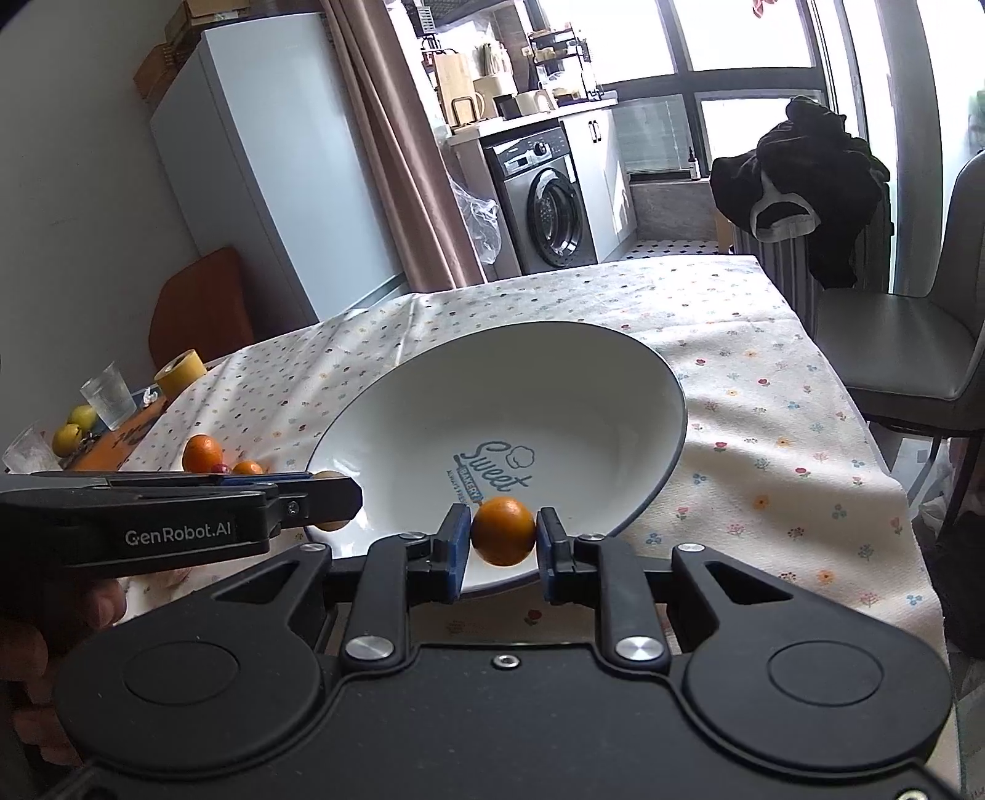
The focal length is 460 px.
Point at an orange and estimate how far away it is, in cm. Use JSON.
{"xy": [504, 528], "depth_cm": 12.9}
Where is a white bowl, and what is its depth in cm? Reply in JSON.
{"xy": [569, 418], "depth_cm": 26.6}
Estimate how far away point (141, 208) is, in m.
0.98
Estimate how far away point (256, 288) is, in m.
1.09
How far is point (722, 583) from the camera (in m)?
0.08
